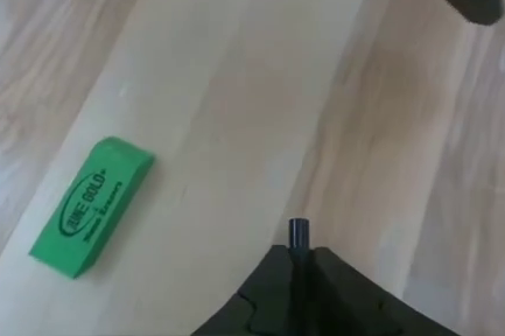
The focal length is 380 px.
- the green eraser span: 0.048 m.
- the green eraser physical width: 0.020 m.
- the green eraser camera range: 0.124 m.
